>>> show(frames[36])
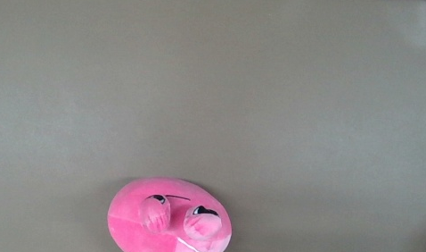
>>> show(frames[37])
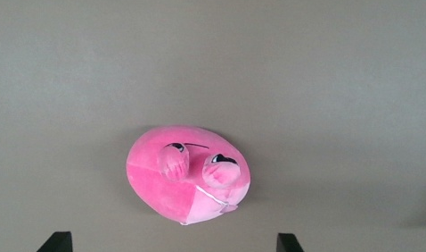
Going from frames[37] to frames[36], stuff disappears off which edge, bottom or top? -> bottom
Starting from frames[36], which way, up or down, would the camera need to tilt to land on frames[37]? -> down
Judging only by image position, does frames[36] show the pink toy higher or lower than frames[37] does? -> lower
